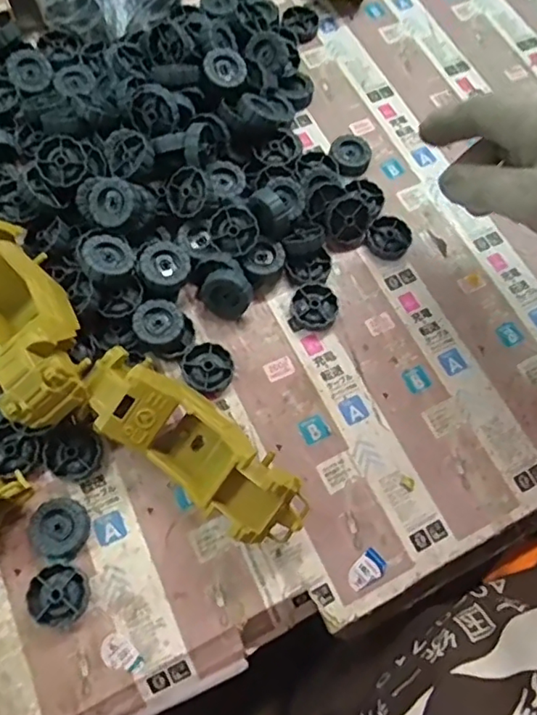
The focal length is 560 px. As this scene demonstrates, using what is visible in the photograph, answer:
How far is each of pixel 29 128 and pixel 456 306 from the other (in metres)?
0.403

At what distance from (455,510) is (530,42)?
473 millimetres

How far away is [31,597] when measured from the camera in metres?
0.371

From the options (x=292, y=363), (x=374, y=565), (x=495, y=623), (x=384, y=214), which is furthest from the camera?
(x=384, y=214)

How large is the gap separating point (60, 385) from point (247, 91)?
1.020 feet

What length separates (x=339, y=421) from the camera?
43.6cm

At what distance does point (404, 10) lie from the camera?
0.586 metres

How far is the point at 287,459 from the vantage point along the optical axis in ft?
1.389

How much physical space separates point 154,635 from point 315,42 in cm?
55.4

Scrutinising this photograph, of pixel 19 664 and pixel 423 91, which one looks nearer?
pixel 19 664

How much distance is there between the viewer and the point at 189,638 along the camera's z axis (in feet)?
1.228

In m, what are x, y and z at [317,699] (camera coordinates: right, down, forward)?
(0.036, 0.249, 0.411)

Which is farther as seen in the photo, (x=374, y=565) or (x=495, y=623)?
(x=374, y=565)

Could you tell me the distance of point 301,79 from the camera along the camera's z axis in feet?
1.766

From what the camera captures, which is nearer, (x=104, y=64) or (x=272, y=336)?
(x=272, y=336)

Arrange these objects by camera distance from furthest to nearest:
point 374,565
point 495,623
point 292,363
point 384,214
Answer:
point 384,214
point 292,363
point 374,565
point 495,623

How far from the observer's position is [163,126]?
1.509ft

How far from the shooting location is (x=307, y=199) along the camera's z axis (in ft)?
1.551

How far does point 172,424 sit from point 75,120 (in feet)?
0.877

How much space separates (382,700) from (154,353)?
10.97 inches

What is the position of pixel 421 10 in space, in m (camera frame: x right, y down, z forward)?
(0.159, -0.360, 0.584)

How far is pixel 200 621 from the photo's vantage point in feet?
1.241

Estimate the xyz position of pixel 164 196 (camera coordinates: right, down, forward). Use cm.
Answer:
(-8.6, -13.2, 46.3)
